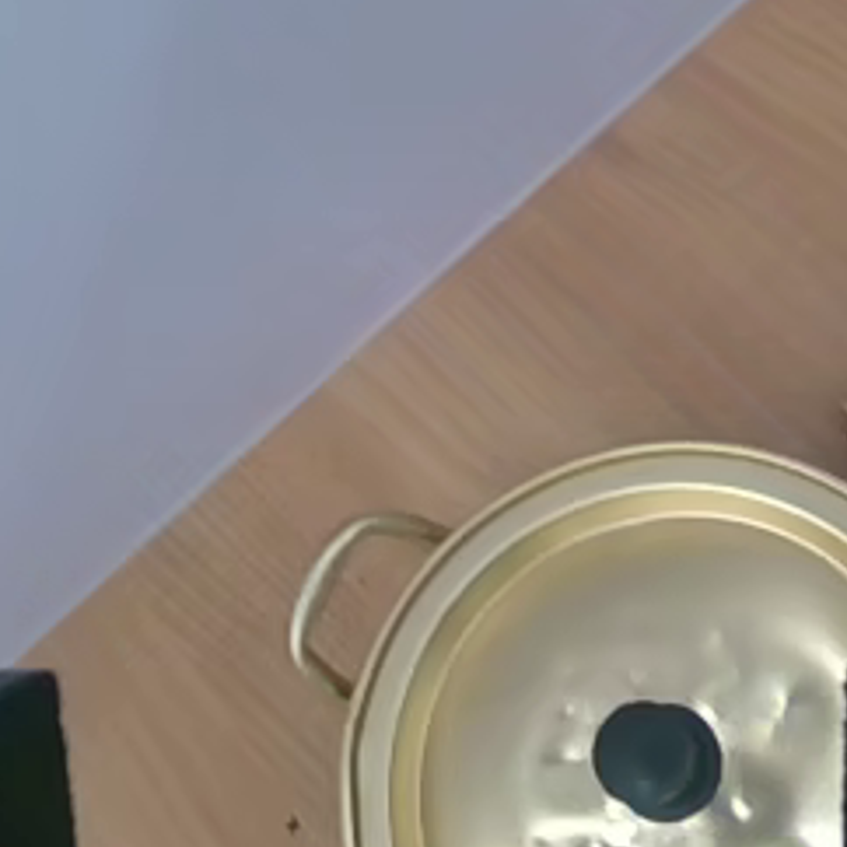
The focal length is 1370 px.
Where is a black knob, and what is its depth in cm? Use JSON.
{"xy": [656, 754], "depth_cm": 30.8}
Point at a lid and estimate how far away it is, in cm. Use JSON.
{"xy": [600, 705], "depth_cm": 34.1}
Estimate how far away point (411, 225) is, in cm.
46.0
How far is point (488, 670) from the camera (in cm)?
35.8
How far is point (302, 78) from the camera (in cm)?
38.2
